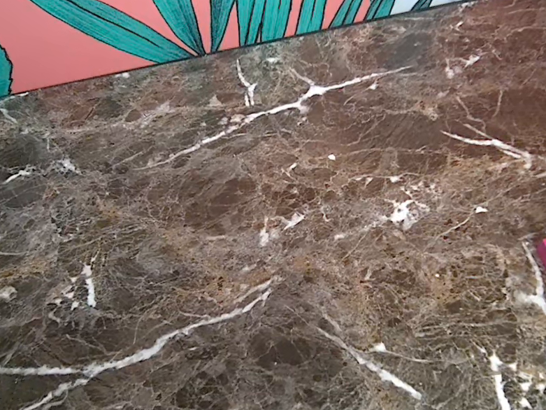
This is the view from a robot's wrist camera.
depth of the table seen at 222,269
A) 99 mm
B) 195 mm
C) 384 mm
C
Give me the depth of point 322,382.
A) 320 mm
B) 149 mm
A
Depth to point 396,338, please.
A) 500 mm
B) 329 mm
B
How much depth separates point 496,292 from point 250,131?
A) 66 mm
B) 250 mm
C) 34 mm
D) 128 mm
D
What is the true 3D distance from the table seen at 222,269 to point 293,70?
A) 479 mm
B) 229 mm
B
